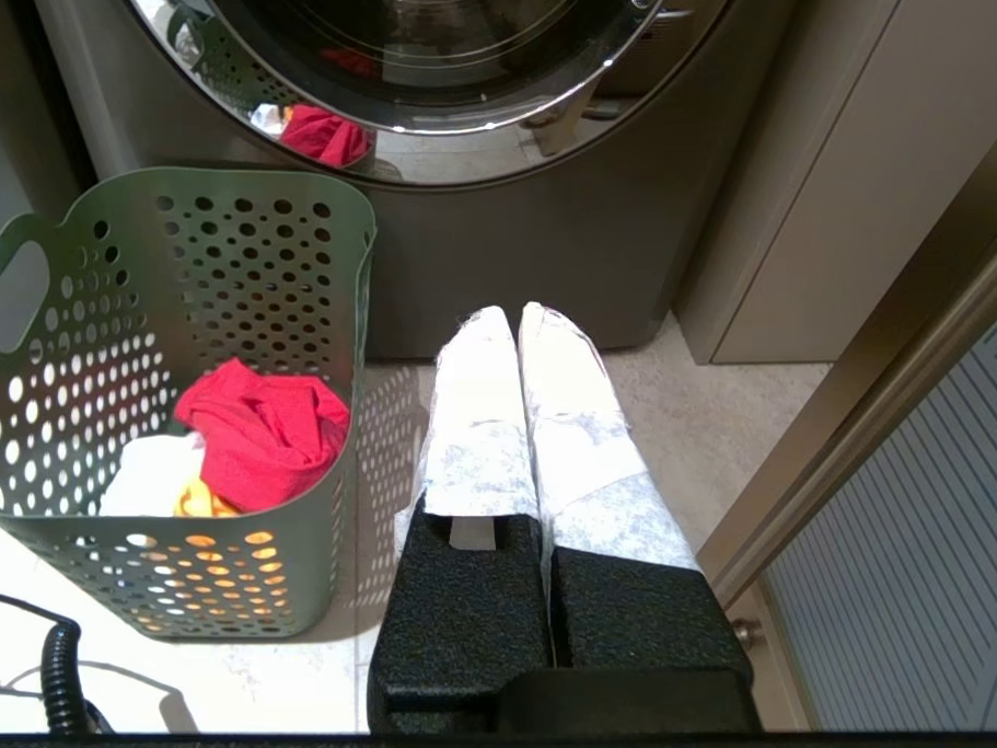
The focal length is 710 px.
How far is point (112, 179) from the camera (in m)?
0.67
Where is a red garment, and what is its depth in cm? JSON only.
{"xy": [320, 136], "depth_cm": 66.8}
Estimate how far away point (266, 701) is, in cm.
65.9
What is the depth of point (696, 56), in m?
0.65
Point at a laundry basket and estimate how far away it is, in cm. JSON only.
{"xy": [208, 262], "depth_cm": 76.2}
